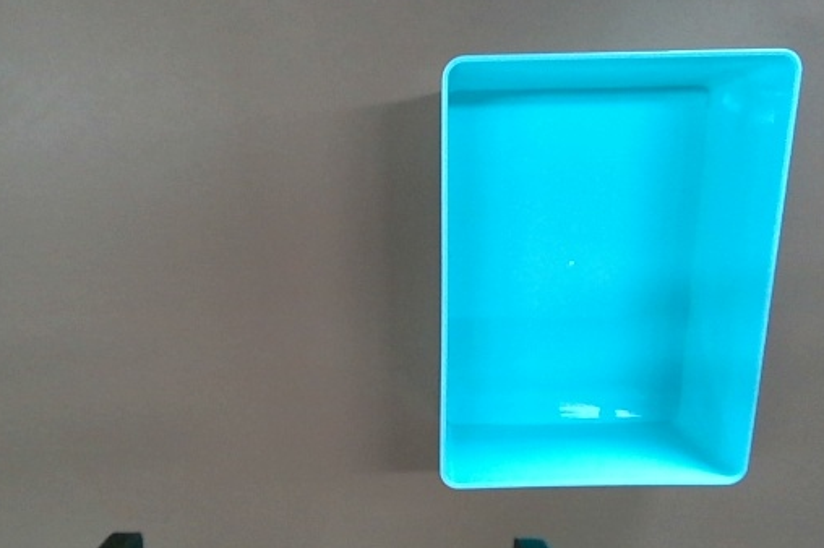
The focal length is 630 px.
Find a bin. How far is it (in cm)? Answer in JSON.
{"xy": [459, 269], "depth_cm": 55.8}
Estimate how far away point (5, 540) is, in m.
0.64
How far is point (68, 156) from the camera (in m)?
0.54
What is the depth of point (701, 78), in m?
0.49
